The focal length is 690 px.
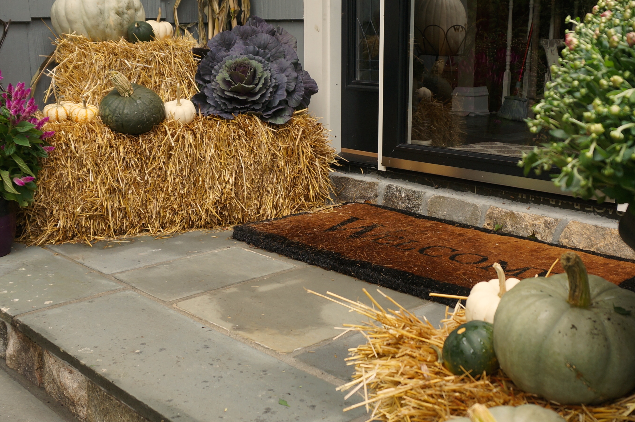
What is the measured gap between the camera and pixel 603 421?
108cm

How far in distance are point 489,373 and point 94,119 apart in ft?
7.20

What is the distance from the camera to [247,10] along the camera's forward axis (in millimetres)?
3756

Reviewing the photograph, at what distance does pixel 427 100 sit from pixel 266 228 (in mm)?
960

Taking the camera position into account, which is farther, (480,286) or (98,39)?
(98,39)

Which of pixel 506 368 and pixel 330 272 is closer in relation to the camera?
pixel 506 368

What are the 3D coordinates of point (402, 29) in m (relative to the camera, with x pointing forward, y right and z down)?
(3.05, 0.37, -0.79)

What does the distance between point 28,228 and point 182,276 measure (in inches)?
33.5

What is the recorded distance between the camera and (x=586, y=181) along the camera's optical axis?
0.86 metres

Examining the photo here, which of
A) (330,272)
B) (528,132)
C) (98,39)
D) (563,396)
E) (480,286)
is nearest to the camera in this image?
(563,396)

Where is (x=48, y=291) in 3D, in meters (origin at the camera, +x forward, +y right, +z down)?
(2.24, -0.86, 0.26)

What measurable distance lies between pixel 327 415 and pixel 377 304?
67cm

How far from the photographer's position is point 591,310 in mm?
1105

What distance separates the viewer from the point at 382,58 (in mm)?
3124

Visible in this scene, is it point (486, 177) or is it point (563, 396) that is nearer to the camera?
point (563, 396)

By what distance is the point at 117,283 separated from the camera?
7.65ft

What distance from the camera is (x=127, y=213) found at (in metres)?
2.96

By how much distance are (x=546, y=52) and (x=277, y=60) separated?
3.85ft

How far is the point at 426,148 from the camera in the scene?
9.95 feet

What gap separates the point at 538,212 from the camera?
2544 millimetres

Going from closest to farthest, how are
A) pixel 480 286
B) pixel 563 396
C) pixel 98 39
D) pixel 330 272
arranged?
1. pixel 563 396
2. pixel 480 286
3. pixel 330 272
4. pixel 98 39

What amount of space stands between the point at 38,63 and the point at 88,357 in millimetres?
2181

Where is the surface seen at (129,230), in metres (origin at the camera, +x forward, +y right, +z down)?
(3.00, -0.80, 0.09)
